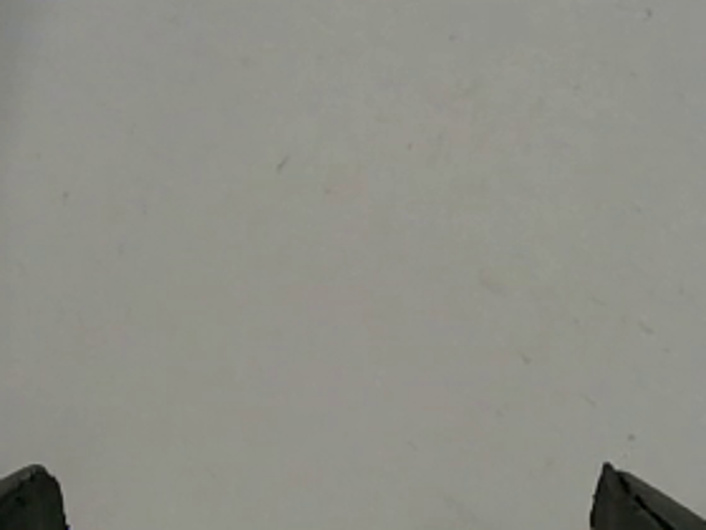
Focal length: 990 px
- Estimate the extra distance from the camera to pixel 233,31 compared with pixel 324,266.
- 2.0 inches
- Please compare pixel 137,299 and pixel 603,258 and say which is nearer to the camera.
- Pixel 603,258
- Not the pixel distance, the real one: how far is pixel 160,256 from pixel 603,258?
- 7.7 inches
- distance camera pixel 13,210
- 19.1 inches
